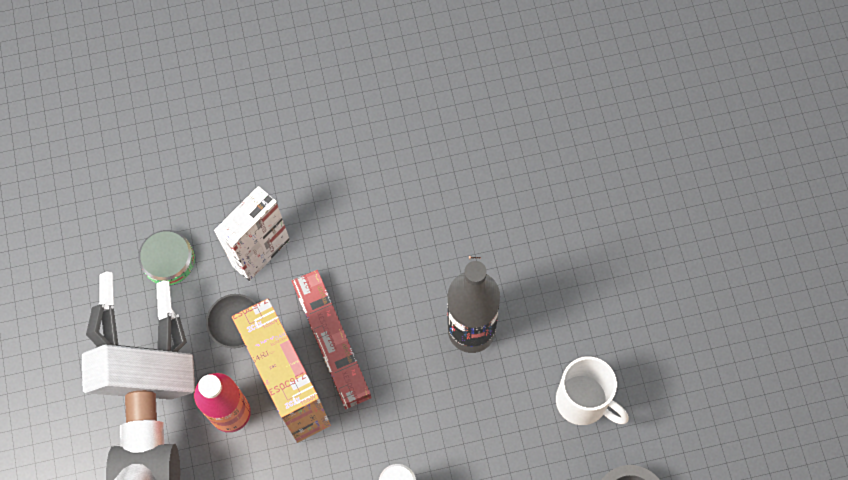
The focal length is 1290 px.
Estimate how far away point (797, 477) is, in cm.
195.1
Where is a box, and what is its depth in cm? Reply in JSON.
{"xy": [281, 370], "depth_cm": 181.6}
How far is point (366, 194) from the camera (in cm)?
211.5
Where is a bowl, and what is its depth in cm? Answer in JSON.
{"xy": [224, 322], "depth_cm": 204.4}
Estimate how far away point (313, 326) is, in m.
2.005
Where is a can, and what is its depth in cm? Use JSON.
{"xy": [166, 257], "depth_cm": 204.8}
